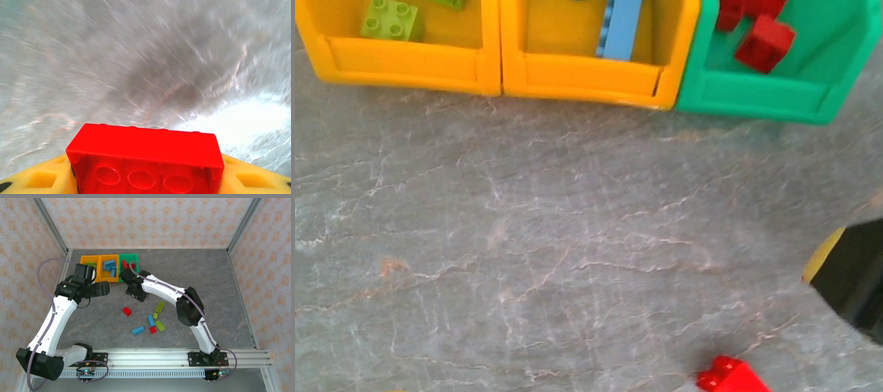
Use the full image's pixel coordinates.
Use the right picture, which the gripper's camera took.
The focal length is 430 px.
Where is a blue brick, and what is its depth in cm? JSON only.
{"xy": [623, 25], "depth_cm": 30.1}
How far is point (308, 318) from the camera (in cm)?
28.8
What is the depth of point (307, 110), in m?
0.30
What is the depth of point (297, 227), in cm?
29.4
